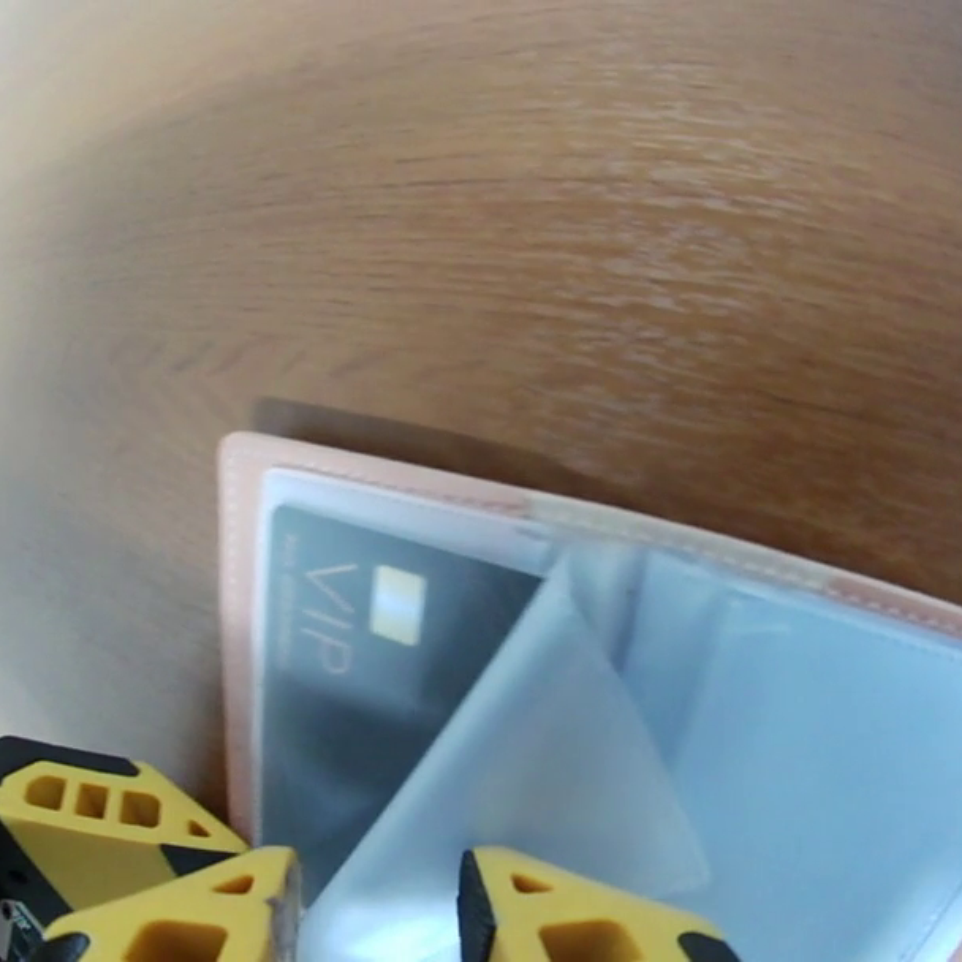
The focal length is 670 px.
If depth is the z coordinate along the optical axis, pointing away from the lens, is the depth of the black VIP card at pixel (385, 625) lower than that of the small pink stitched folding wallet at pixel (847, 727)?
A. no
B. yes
A
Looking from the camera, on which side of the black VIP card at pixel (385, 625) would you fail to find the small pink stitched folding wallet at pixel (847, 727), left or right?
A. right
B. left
B
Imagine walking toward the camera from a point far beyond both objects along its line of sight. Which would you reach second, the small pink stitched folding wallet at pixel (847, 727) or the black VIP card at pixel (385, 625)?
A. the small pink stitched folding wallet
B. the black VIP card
A
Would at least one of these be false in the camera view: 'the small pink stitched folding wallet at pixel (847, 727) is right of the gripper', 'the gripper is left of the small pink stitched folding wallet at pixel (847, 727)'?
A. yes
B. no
B
